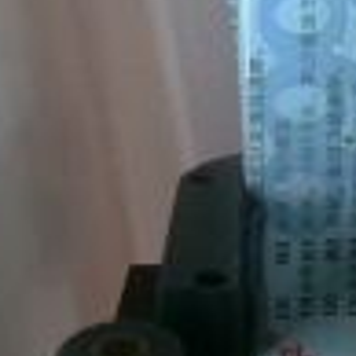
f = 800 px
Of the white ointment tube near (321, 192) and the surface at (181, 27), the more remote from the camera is the surface at (181, 27).
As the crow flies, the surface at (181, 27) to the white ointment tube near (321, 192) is 3.9 in.
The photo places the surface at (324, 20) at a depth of 3.4 in.
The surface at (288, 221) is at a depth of 3.7 in.
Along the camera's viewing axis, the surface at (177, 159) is 7.5 in out.
